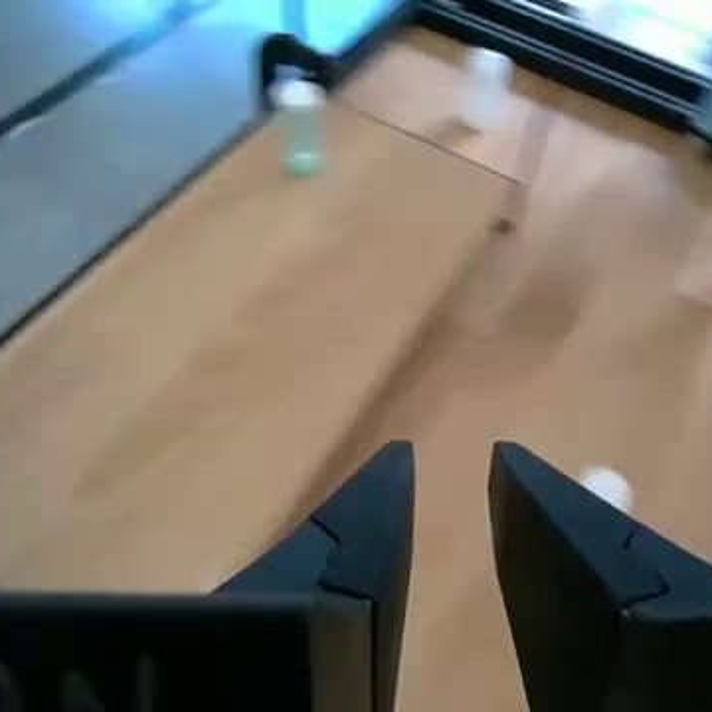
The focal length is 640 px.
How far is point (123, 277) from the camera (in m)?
0.40
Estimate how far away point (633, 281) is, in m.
0.50
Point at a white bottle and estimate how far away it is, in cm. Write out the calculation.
Position in the image: (489, 62)
Endpoints: (480, 130), (491, 50)
Size in the image = √((491 − 480)² + (130 − 50)²) = 81 px
Actual size ≈ 6.7 cm
Depth = focal length × actual size ÷ size in the image = 640 × 6.7 ÷ 81 = 52.9 cm
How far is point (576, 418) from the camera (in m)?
0.43
